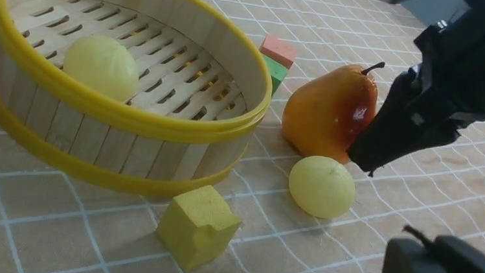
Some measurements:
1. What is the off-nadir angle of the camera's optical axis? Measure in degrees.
59 degrees
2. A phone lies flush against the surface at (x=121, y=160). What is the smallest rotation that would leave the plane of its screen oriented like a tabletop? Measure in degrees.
89 degrees
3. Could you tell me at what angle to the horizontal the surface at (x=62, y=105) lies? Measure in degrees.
87 degrees
